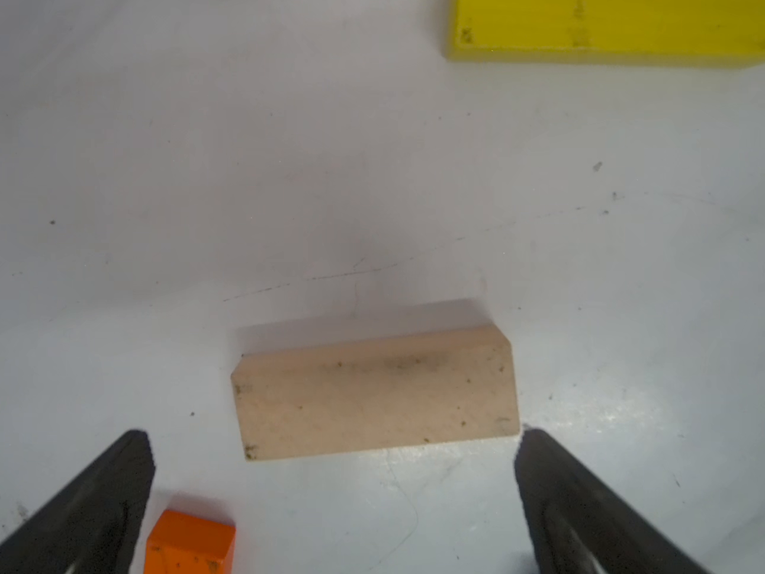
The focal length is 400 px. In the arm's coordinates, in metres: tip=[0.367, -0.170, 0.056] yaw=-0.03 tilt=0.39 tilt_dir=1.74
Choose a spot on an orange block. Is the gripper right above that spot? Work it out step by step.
Orange block: at (189, 557)
Spot straight below the gripper: (343, 391)
Error right in the image ≈ -0.054 m
Error up in the image ≈ -0.060 m
Image right, in the arm's axes = (cos(yaw), sin(yaw)) = (cos(-0.03), sin(-0.03)) = (1.000, -0.030)
Image up, in the arm's axes = (-sin(yaw), cos(yaw)) = (0.030, 1.000)
Move = error right × image right + error up × image up = -0.054 × (1.000, -0.030) + (-0.060) × (0.030, 1.000) = (-0.056, -0.058) m
New position = tip + move = (0.367, -0.170) + (-0.056, -0.058) = (0.311, -0.228) m
Length of the move = √((-0.056)² + (-0.058)²) = 0.081 m
Lined up (within 0.02 m)? 0.081 ≥ 0.02, so no
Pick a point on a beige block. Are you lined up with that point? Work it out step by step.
Beige block: at (418, 390)
Spot straight below the gripper: (343, 391)
Error right in the image ≈ 0.023 m
Error up in the image ≈ 0.001 m
Image right, in the arm's axes = (cos(yaw), sin(yaw)) = (cos(-0.03), sin(-0.03)) = (1.000, -0.030)
Image up, in the arm's axes = (-sin(yaw), cos(yaw)) = (0.030, 1.000)
Move = error right × image right + error up × image up = 0.023 × (1.000, -0.030) + 0.001 × (0.030, 1.000) = (0.023, 0.000) m
New position = tip + move = (0.367, -0.170) + (0.023, 0.000) = (0.390, -0.170) m
Length of the move = √(0.023² + 0.000²) = 0.023 m
Lined up (within 0.02 m)? 0.023 ≥ 0.02, so no
